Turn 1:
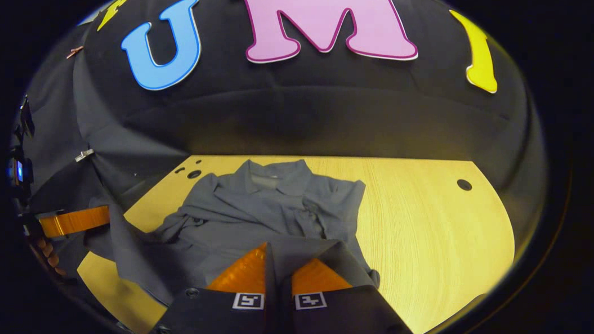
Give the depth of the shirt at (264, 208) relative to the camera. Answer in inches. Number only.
13.6
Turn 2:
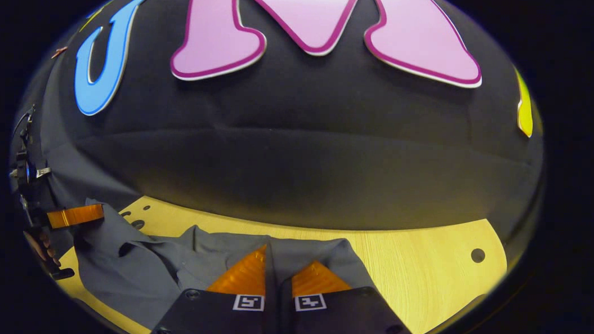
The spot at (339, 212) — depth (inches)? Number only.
11.9
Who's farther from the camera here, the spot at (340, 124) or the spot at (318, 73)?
spot at (340, 124)
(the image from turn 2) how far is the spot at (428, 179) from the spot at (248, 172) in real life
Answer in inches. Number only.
10.9
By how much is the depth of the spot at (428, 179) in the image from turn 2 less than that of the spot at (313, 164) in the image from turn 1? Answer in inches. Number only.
12.5
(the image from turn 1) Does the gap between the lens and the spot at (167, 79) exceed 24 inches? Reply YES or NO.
NO
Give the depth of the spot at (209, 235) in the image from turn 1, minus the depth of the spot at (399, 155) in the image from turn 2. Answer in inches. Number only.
3.7
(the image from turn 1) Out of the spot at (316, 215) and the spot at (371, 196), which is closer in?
spot at (316, 215)
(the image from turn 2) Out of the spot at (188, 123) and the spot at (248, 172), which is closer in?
spot at (188, 123)
